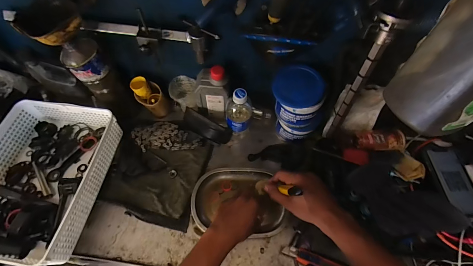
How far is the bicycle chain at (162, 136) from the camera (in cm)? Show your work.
Edges: (134, 140), (199, 137)
Real size ≈ 17.1 cm
Size in pixels = √((199 - 134)² + (140 - 137)²) = 65 px
Focal length ≈ 250 px
Distance = focal length · real size / size in pixels = 250 · 17.1 / 65 = 65.8 cm
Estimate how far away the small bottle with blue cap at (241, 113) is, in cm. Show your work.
Edges: (245, 90), (233, 132)
Real size ≈ 10.8 cm
Size in pixels = √((245 - 233)² + (132 - 90)²) = 44 px
Distance = focal length · real size / size in pixels = 250 · 10.8 / 44 = 61.4 cm
